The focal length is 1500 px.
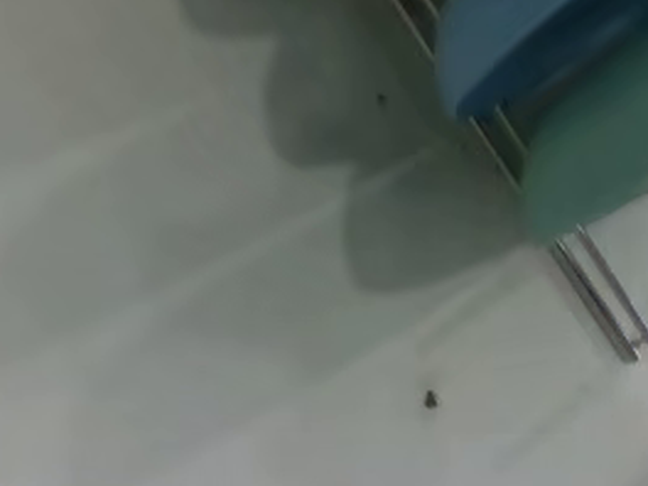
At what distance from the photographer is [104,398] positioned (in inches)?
13.45

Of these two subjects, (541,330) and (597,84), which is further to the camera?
(541,330)

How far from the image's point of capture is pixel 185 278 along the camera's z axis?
0.36 meters

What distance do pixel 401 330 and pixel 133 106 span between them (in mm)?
86

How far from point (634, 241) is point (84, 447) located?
6.53 inches

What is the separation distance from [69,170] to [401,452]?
0.346 ft

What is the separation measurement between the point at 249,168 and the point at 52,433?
0.08 meters

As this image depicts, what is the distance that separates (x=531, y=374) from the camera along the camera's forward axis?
1.279 ft

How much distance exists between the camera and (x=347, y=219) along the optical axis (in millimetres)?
378

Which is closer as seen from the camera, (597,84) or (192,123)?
(597,84)

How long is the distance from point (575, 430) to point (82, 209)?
0.462 ft

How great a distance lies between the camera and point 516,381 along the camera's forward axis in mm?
387

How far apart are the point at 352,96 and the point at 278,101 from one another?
2.1cm

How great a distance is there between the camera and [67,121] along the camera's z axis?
1.162 ft

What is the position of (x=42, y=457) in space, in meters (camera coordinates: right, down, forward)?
(-0.062, 0.048, 0.332)

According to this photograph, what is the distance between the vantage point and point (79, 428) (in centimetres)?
33.8

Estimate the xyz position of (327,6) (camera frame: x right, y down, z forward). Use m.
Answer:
(0.001, -0.061, 0.391)

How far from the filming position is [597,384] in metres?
0.40

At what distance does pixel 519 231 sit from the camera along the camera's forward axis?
398 millimetres

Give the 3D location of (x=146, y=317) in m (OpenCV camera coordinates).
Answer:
(-0.041, 0.018, 0.350)
